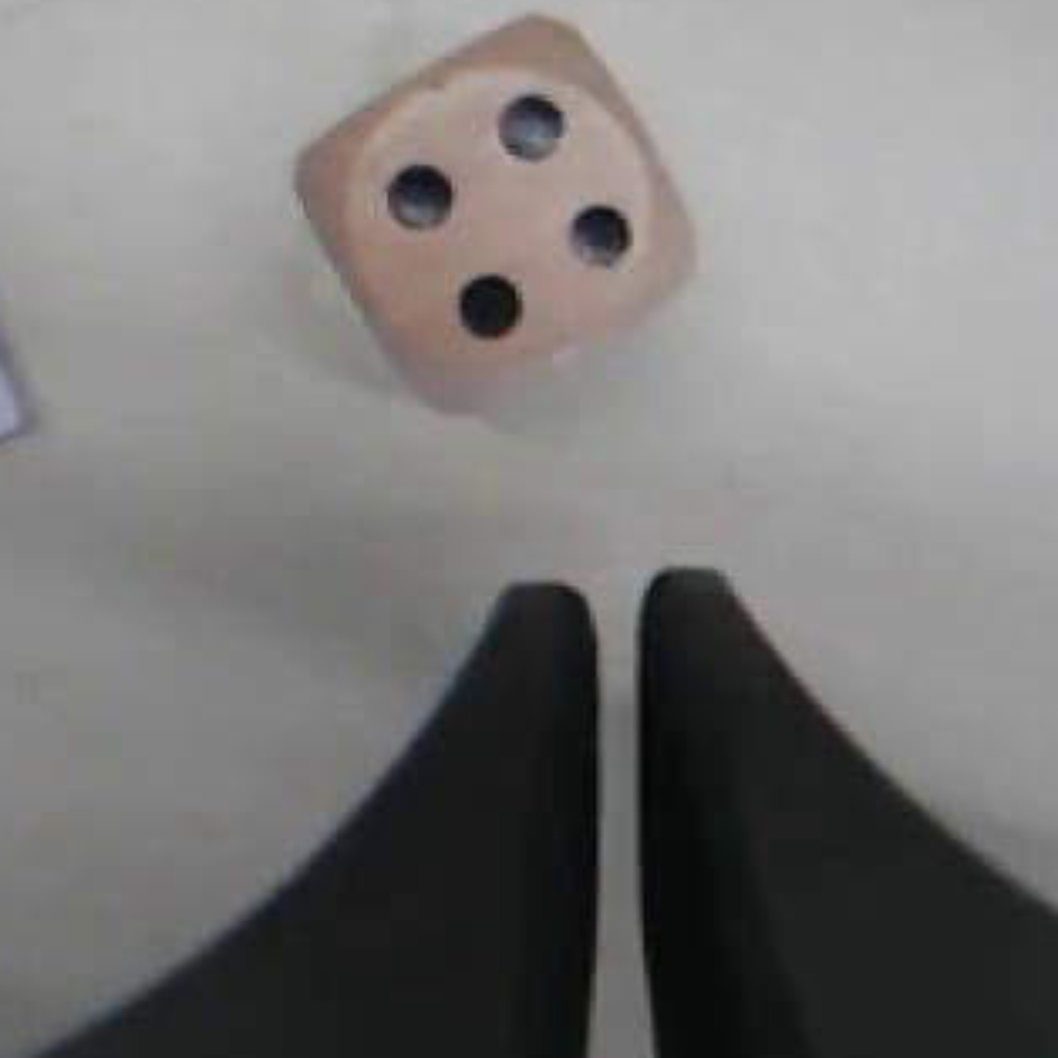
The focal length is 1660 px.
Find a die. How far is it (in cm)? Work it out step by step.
Location: (496, 210)
Edge pixels: (354, 299), (645, 130)
Span in pixels = sqrt((645 - 354)^2 + (299 - 130)^2) = 337 px
True span ≈ 2.9 cm
Distance = focal length * true span / span in pixels = 1660 * 2.9 / 337 = 14.3 cm
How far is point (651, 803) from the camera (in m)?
0.106
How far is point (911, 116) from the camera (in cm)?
17.3
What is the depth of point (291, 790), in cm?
17.2
